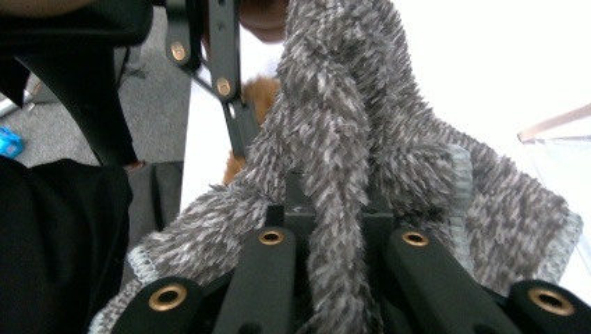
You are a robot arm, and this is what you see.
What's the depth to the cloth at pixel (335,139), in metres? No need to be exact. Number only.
0.08

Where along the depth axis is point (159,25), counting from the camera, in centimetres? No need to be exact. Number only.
139

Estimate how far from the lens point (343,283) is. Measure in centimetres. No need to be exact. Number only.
7

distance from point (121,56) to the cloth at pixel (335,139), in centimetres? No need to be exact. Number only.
147

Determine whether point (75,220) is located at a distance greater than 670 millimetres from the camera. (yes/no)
No

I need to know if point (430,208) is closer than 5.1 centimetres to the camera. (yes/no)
No

